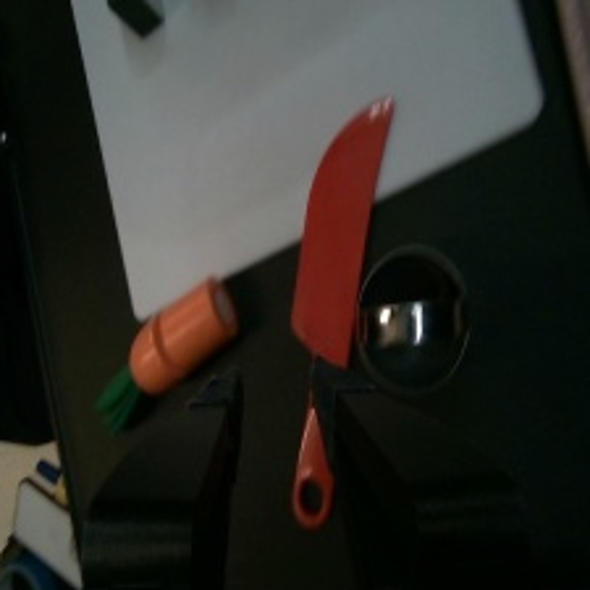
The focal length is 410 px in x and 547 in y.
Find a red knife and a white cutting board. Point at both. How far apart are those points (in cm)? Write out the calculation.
Red knife: pixel (342, 197), depth ~ 24.1 cm
White cutting board: pixel (216, 124), depth ~ 27.5 cm
Offset in the image plane ~ 9.0 cm
Depth offset = 27.5 - 24.1 = 3.4 cm
Straight-line distance = sqrt(offset in the image plane**2 + depth offset**2) = sqrt(9.0**2 + 3.4**2) = 9.6 cm
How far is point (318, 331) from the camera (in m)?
0.253
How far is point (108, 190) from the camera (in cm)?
31.7
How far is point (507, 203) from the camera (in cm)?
21.1
